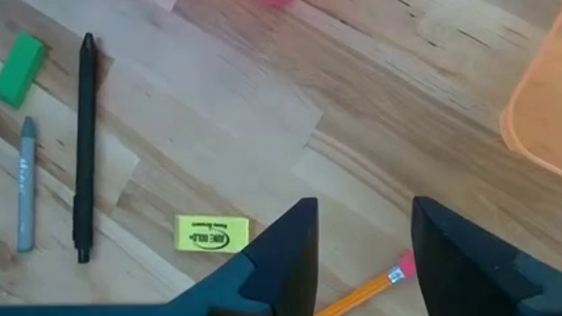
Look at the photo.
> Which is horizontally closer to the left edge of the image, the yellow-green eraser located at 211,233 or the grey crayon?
The grey crayon
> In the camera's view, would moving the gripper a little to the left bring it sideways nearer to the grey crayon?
Yes
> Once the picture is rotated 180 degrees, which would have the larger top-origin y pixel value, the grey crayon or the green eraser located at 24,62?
The green eraser
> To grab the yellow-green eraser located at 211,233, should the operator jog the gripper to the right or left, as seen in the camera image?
Left
